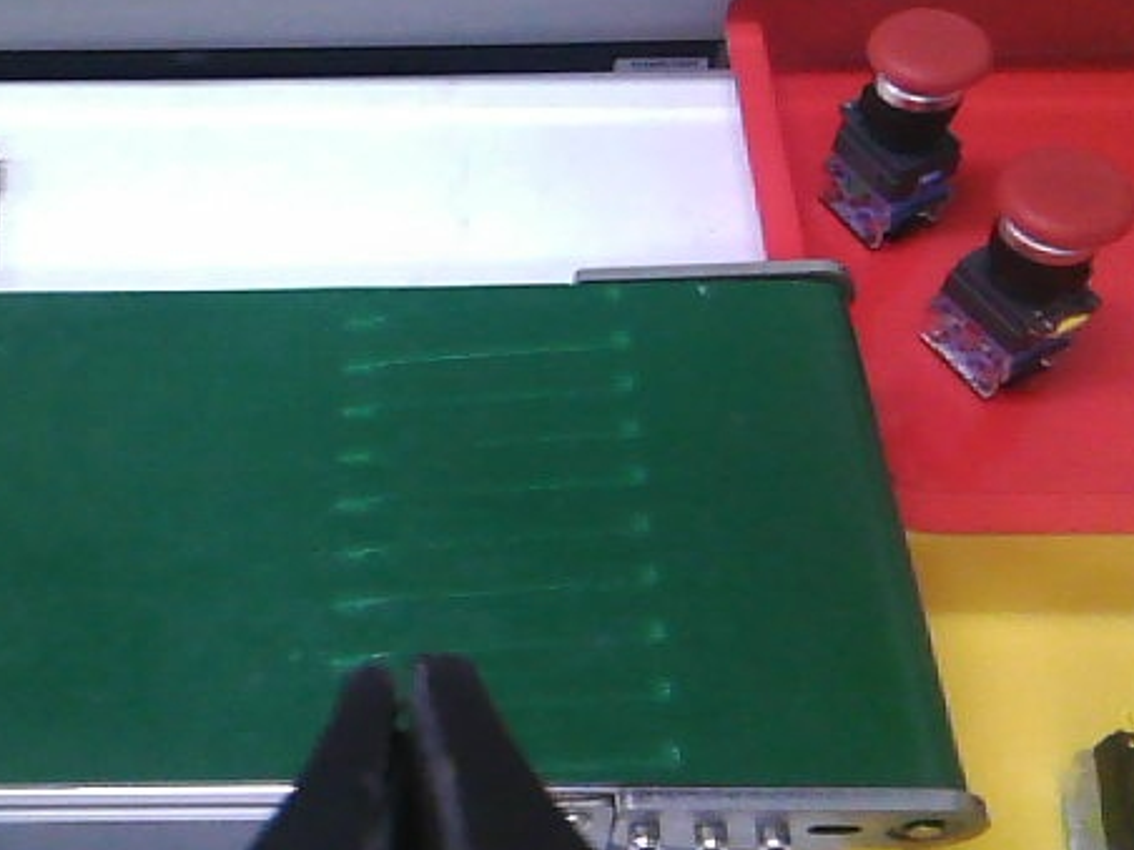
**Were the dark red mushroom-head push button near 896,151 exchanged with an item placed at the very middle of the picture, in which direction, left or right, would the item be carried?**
Right

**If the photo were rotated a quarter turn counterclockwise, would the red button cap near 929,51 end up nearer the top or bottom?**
Top

